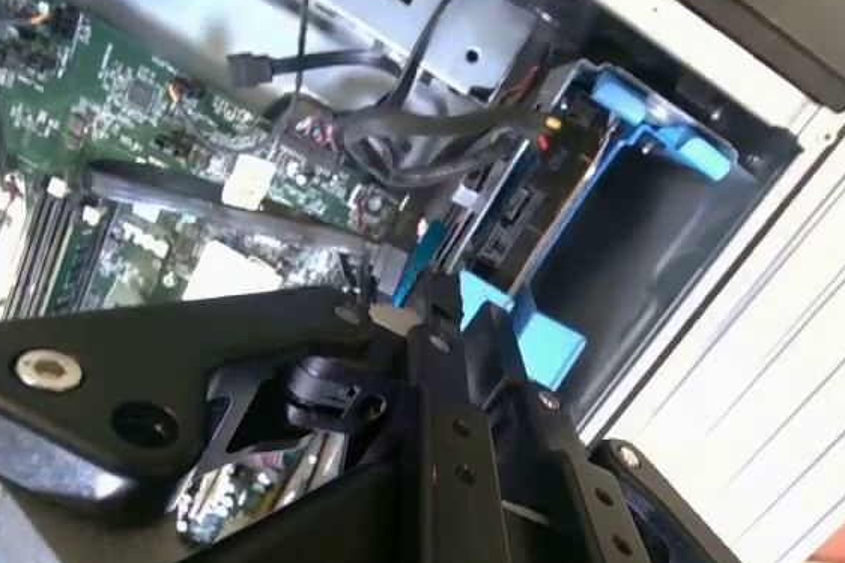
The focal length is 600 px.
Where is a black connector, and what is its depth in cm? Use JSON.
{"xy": [251, 71], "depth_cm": 27.0}
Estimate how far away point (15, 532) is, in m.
0.064
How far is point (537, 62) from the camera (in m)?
0.225
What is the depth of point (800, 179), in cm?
17.1
